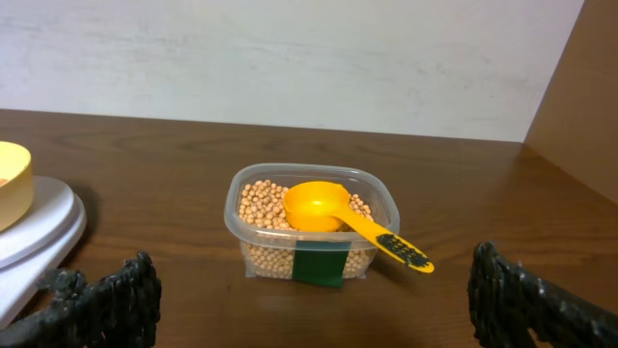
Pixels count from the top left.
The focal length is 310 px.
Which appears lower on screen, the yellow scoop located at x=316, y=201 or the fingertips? The fingertips are lower in the image.
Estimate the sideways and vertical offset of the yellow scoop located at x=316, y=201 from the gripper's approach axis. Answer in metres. Move the gripper 0.009 metres right and 0.084 metres down.
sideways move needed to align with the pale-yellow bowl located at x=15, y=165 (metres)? My estimate is 0.270 metres left.
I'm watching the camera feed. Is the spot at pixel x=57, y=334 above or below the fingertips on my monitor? The spot at pixel x=57, y=334 appears below the fingertips in the photo.
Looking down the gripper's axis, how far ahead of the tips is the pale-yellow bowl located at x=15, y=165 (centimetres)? Something like 19.0 centimetres.
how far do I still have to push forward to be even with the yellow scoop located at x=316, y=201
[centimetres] I'd say 19.8 centimetres.
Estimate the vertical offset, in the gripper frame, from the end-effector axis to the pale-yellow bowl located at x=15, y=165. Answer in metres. Shift 0.043 metres down.
